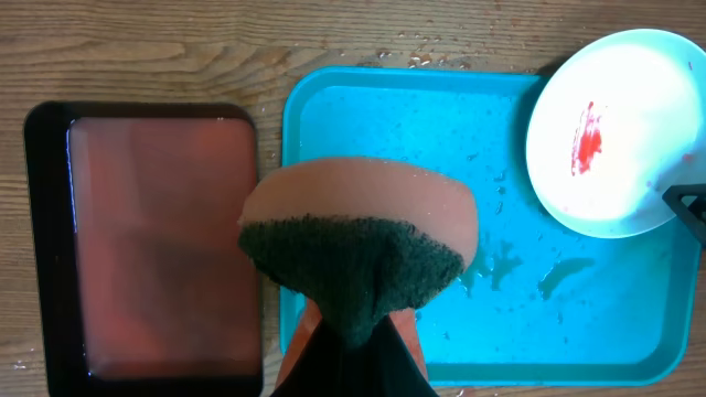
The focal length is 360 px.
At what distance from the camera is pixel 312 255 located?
7.4 cm

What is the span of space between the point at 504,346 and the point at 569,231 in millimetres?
137

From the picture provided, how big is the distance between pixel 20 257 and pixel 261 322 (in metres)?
0.24

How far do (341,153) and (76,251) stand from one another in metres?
0.27

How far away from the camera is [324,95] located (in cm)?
33.4

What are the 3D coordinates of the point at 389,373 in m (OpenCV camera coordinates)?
(0.006, 0.030, 0.061)

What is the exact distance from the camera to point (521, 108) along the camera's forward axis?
0.34 metres

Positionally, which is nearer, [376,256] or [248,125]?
[376,256]

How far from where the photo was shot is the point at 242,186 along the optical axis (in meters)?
0.34

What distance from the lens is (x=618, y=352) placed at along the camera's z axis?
0.38 metres

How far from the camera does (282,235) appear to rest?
0.250 ft

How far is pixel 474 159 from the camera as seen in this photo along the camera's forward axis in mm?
347

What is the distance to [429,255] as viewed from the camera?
3.05 inches

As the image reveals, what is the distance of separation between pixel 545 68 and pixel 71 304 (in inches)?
19.84

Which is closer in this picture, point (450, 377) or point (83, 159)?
point (83, 159)

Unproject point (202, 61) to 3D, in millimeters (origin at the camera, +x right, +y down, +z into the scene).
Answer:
(-141, -128, 328)

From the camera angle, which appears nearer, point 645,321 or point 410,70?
point 410,70

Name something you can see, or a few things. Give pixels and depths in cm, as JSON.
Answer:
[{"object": "black tray", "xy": [143, 243], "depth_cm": 33.8}, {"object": "orange sponge", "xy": [359, 221], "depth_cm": 7.2}]
